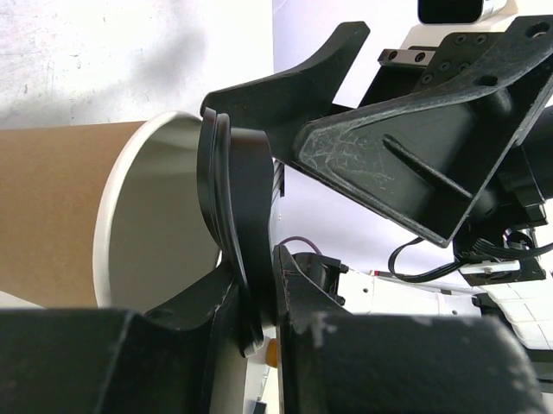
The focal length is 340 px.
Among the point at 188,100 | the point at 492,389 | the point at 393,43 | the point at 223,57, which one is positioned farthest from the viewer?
the point at 393,43

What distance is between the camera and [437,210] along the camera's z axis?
0.14m

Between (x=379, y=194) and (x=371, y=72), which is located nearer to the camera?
(x=379, y=194)

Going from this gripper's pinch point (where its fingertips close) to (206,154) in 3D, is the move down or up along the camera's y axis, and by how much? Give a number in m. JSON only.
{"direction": "up", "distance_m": 0.034}

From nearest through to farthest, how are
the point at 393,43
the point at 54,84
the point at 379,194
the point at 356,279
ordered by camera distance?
the point at 379,194 → the point at 54,84 → the point at 356,279 → the point at 393,43

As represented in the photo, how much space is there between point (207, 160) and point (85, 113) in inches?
5.36

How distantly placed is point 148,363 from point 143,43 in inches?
9.80

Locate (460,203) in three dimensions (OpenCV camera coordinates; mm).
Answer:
(76, -3, 138)

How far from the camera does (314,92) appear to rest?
0.677 feet

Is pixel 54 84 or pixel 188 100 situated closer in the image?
pixel 54 84

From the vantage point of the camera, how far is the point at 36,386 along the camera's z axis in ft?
0.10

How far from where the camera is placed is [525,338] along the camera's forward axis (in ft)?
1.28

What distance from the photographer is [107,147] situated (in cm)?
10.6

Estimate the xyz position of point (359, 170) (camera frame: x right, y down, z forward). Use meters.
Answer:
(0.030, -0.014, 0.121)

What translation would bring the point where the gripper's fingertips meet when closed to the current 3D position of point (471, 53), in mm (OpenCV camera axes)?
(101, -94, 14)

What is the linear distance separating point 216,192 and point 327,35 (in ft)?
1.83

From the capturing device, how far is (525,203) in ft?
0.73

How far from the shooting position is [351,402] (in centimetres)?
2.9

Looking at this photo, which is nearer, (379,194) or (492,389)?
(492,389)

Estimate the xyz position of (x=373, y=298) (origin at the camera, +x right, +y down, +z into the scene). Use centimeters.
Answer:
(12.5, 11.2, 42.9)

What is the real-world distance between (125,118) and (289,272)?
18.0 cm

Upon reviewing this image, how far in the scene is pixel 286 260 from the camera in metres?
0.12

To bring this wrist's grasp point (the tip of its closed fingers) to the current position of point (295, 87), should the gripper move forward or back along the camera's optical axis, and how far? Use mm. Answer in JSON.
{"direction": "forward", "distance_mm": 48}

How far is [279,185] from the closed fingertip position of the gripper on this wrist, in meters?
0.60

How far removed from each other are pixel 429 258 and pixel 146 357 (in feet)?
2.69

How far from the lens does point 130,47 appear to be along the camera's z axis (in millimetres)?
222

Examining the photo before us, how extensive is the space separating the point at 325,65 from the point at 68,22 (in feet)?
0.46
